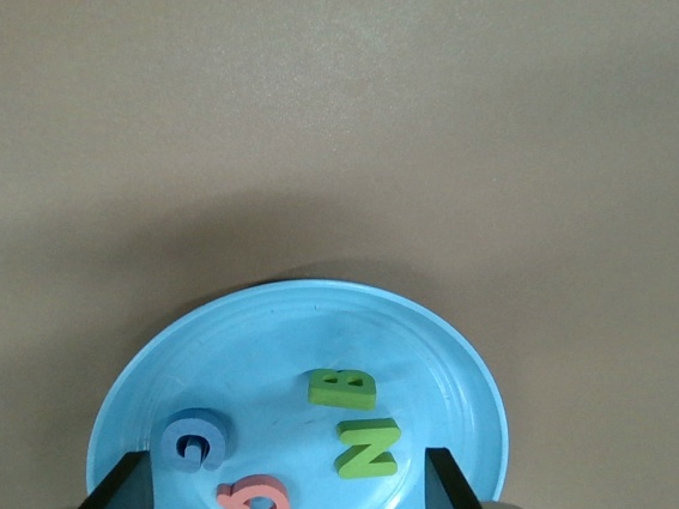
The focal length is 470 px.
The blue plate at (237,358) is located 0.066 meters from the end effector's fingertips.
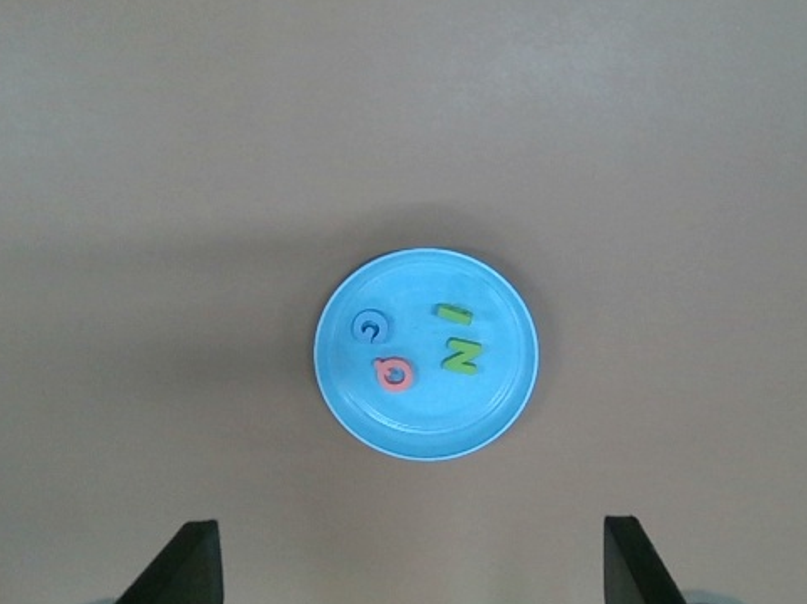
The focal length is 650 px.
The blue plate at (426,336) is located 0.427 meters from the end effector's fingertips.
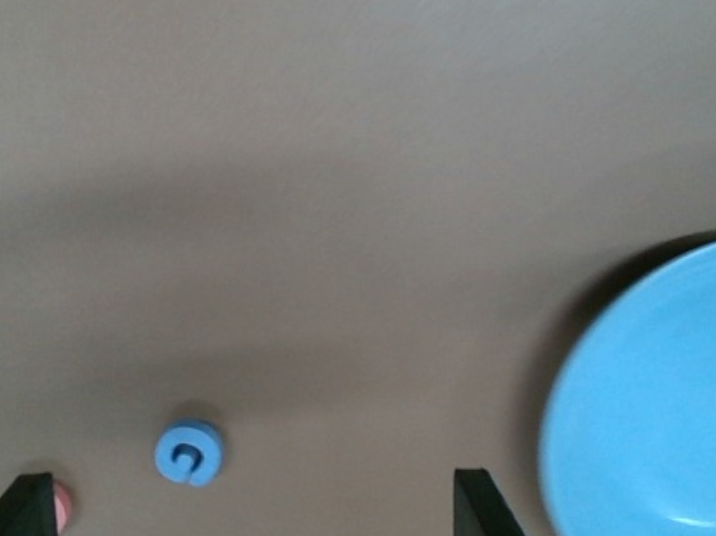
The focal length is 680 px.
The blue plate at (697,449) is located 0.264 meters from the end effector's fingertips.
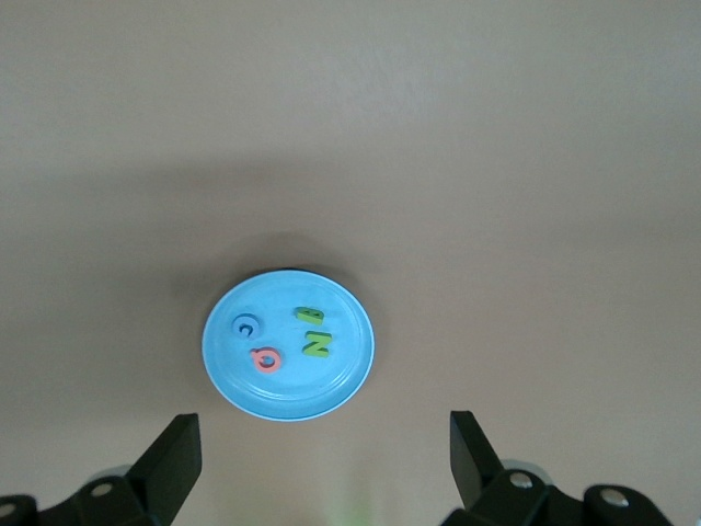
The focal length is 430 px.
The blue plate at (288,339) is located 0.353 meters from the end effector's fingertips.
